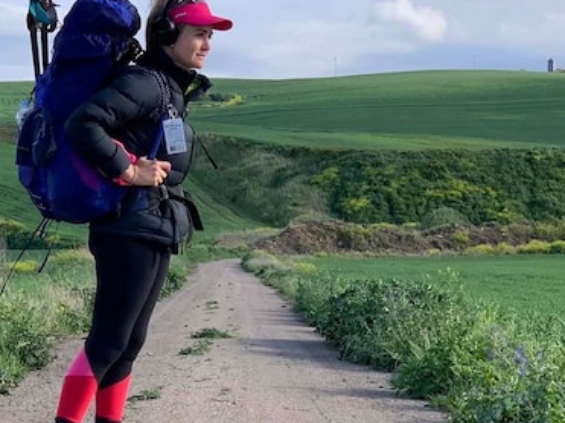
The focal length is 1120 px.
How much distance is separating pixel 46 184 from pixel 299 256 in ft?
180

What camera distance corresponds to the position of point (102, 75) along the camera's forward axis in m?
4.95

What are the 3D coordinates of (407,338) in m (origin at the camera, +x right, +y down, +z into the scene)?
(1.19, 1.22, 10.92)

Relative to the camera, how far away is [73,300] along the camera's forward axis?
16.8m

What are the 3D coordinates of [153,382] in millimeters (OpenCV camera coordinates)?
(-1093, 1450, 9432)

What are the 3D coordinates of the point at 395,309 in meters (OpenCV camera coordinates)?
(1.21, 1.07, 12.36)

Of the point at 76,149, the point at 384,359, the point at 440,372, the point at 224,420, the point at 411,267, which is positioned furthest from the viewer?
the point at 411,267

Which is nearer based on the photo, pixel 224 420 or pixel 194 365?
pixel 224 420

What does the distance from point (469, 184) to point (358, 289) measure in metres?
64.7

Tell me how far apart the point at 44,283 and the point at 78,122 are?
553 inches

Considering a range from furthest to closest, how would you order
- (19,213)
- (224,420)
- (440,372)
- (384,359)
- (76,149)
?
(19,213), (384,359), (440,372), (224,420), (76,149)

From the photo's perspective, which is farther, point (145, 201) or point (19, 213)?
point (19, 213)

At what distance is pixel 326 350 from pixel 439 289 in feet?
5.22

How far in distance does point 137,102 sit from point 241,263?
4630 centimetres

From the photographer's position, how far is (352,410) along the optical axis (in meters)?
8.25

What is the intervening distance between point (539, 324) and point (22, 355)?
20.3ft

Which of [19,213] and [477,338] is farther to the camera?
[19,213]

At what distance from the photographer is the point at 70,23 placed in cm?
489

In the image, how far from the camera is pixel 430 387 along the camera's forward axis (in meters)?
9.25

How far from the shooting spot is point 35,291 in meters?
16.4

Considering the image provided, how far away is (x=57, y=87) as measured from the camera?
16.0 feet

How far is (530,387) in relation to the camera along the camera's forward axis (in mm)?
7066

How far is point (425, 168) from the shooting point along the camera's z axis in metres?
81.3
